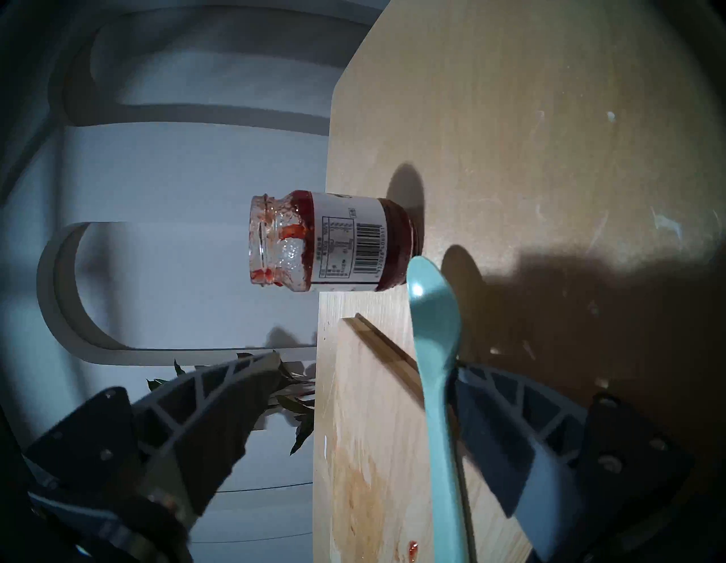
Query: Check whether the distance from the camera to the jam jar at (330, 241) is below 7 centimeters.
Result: no
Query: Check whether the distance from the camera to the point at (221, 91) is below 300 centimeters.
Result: yes
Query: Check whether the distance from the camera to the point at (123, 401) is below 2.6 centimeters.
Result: no
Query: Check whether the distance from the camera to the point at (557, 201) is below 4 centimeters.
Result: no
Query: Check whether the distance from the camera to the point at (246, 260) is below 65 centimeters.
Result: no
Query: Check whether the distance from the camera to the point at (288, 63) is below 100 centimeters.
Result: no
